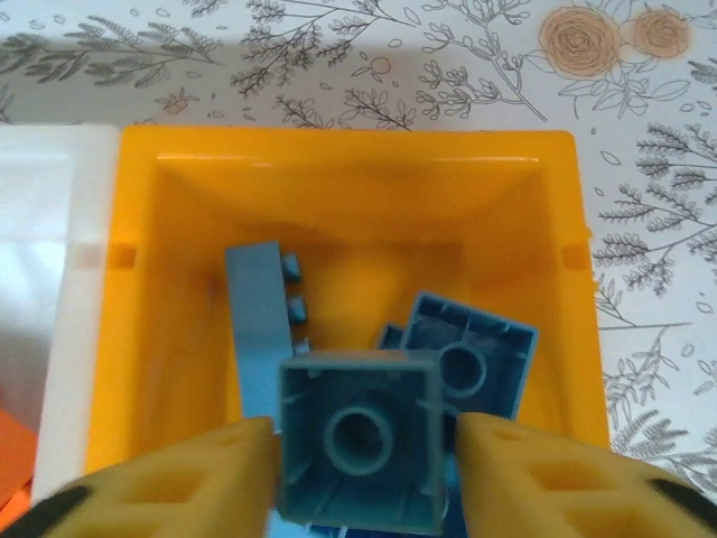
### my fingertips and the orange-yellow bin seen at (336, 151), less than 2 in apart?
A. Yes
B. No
B.

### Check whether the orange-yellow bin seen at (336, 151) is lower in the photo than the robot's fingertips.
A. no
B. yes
A.

